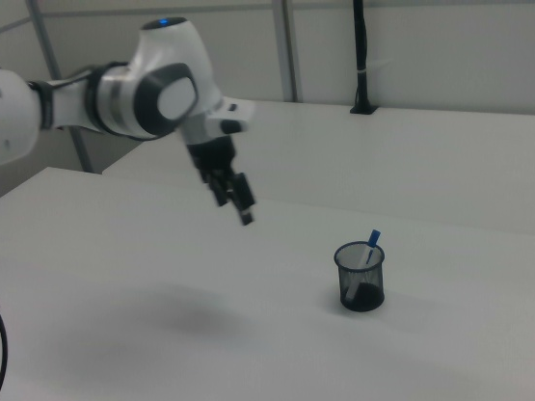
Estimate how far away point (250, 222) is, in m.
0.991
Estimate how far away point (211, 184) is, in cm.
102.3
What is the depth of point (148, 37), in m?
0.805
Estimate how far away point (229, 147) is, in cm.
93.8
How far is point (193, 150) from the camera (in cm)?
92.4
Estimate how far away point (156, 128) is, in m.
0.801
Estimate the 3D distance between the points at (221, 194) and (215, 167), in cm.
12.5
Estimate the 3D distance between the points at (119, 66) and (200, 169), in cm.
20.5
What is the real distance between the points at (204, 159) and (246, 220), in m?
0.127
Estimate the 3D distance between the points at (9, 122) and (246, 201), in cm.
41.7
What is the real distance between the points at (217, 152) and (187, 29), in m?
0.192
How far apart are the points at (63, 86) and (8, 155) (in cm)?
20.8
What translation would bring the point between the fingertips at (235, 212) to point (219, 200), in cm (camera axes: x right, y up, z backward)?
-3.1, 2.2, -2.4
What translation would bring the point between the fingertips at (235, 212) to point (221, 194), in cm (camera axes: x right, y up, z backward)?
-2.8, 3.4, -2.0
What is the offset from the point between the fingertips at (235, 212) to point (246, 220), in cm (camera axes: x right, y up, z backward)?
2.2, -1.5, 5.3
